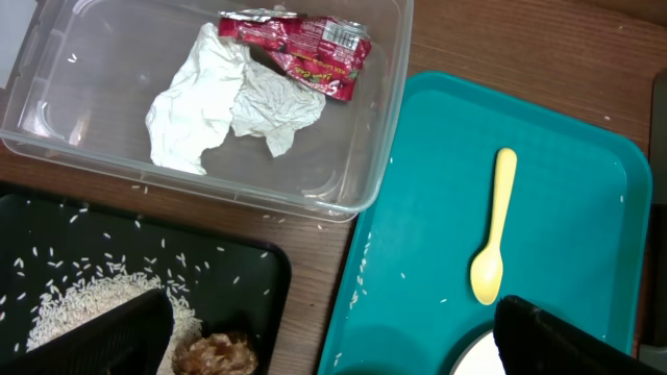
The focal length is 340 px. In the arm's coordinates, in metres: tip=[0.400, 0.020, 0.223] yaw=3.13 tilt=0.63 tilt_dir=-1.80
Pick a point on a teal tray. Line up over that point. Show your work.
Teal tray: pixel (415, 319)
Going straight down, the gripper lands at: (294, 261)
Offset right in the image ≈ 0.117 m
Offset up in the image ≈ -0.054 m
Image right, in the arm's axes = (cos(yaw), sin(yaw)) = (cos(3.13), sin(3.13)) = (-1.000, 0.012)
Image up, in the arm's axes = (-sin(yaw), cos(yaw)) = (-0.012, -1.000)
Move = offset right · image right + offset up · image up = 0.117 · (-1.000, 0.012) + (-0.054) · (-0.012, -1.000) = (-0.116, 0.055) m
Target = tip + move = (0.400, 0.020) + (-0.116, 0.055) = (0.284, 0.075) m
Length of the move = √((-0.116)² + 0.055²) = 0.128 m
Lined up before the move (within 0.02 m)? 0.128 ≥ 0.02, so no
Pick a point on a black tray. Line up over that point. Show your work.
Black tray: pixel (235, 307)
Going straight down, the gripper lands at: (294, 261)
Offset right in the image ≈ -0.053 m
Offset up in the image ≈ -0.042 m
Image right, in the arm's axes = (cos(yaw), sin(yaw)) = (cos(3.13), sin(3.13)) = (-1.000, 0.012)
Image up, in the arm's axes = (-sin(yaw), cos(yaw)) = (-0.012, -1.000)
Move = offset right · image right + offset up · image up = -0.053 · (-1.000, 0.012) + (-0.042) · (-0.012, -1.000) = (0.054, 0.041) m
Target = tip + move = (0.400, 0.020) + (0.054, 0.041) = (0.454, 0.061) m
Length of the move = √(0.054² + 0.041²) = 0.068 m
Lined up before the move (within 0.02 m)? 0.068 ≥ 0.02, so no
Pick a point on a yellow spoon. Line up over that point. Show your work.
Yellow spoon: pixel (487, 264)
Going straight down, the gripper lands at: (294, 261)
Offset right in the image ≈ 0.186 m
Offset up in the image ≈ -0.001 m
Image right, in the arm's axes = (cos(yaw), sin(yaw)) = (cos(3.13), sin(3.13)) = (-1.000, 0.012)
Image up, in the arm's axes = (-sin(yaw), cos(yaw)) = (-0.012, -1.000)
Move = offset right · image right + offset up · image up = 0.186 · (-1.000, 0.012) + (-0.001) · (-0.012, -1.000) = (-0.186, 0.003) m
Target = tip + move = (0.400, 0.020) + (-0.186, 0.003) = (0.214, 0.023) m
Length of the move = √((-0.186)² + 0.003²) = 0.186 m
Lined up before the move (within 0.02 m)? 0.186 ≥ 0.02, so no
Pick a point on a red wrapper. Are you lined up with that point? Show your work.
Red wrapper: pixel (318, 46)
Going straight down, the gripper lands at: (294, 261)
Offset right in the image ≈ 0.014 m
Offset up in the image ≈ 0.199 m
Image right, in the arm's axes = (cos(yaw), sin(yaw)) = (cos(3.13), sin(3.13)) = (-1.000, 0.012)
Image up, in the arm's axes = (-sin(yaw), cos(yaw)) = (-0.012, -1.000)
Move = offset right · image right + offset up · image up = 0.014 · (-1.000, 0.012) + 0.199 · (-0.012, -1.000) = (-0.016, -0.199) m
Target = tip + move = (0.400, 0.020) + (-0.016, -0.199) = (0.384, -0.179) m
Length of the move = √((-0.016)² + (-0.199)²) = 0.200 m
Lined up (within 0.02 m)? 0.200 ≥ 0.02, so no
